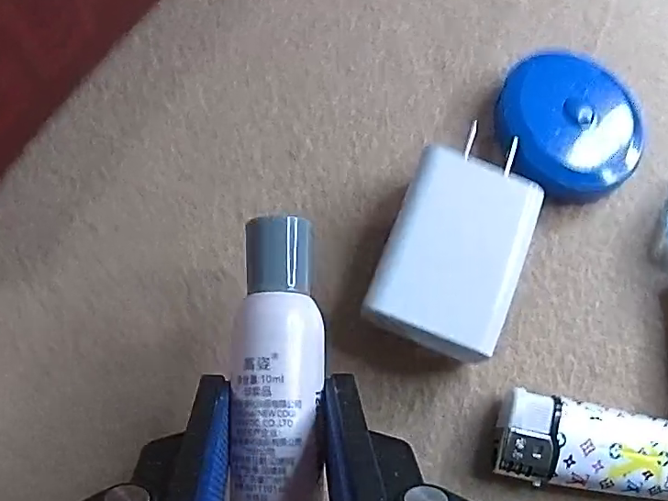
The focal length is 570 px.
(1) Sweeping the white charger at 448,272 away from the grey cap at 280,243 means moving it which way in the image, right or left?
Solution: right
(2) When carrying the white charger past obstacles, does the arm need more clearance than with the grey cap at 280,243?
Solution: yes
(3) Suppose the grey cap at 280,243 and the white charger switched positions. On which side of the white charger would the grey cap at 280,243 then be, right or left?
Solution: right
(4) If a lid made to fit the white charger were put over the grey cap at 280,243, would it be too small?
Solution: no
